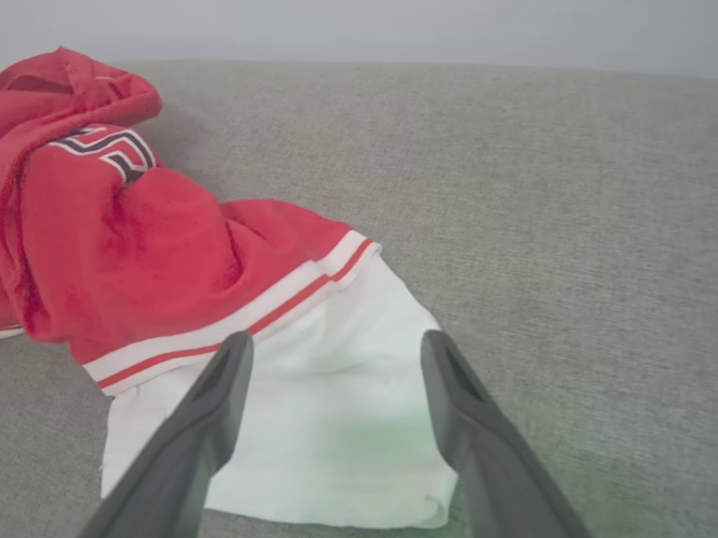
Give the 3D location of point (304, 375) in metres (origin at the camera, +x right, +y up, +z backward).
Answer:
(-0.021, -0.041, -0.159)

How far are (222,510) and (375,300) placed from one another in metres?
0.101

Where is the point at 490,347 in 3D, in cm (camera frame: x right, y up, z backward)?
(5.2, -3.1, -17.0)

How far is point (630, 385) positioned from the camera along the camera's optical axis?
0.157 meters

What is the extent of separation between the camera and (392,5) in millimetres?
408

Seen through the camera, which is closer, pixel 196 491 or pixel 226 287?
pixel 196 491

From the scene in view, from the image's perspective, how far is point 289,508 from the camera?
14.8 centimetres

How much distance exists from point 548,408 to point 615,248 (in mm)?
80

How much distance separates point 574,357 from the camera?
16.4 centimetres

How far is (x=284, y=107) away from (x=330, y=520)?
0.246 meters

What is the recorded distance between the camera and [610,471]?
0.144 m

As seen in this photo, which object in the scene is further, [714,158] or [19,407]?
[714,158]

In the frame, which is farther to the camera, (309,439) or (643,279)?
(643,279)

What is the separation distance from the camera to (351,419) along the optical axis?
0.154 metres

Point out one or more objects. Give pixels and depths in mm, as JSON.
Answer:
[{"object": "white sleeve", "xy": [327, 440], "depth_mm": 154}]

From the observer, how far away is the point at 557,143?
230 millimetres

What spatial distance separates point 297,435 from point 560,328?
112 millimetres

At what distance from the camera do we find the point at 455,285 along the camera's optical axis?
0.610 ft
